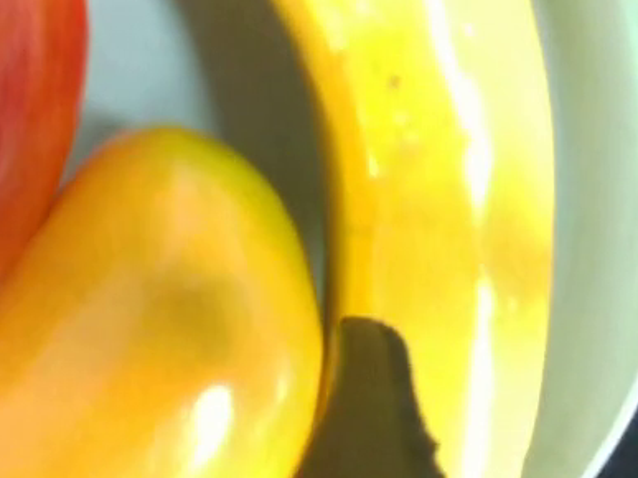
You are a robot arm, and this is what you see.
Would the bowl wall located at 632,200 be more than 4 in from the camera in this shot? Answer: yep
Need depth of the mango located at 98,381 from the camera. (Unit: inches) No need to be exact. Answer: Maybe 5 in.
Need depth of the banana located at 442,116 from the camera. (Unit: inches) No need to be exact. Answer: Approximately 6 in.
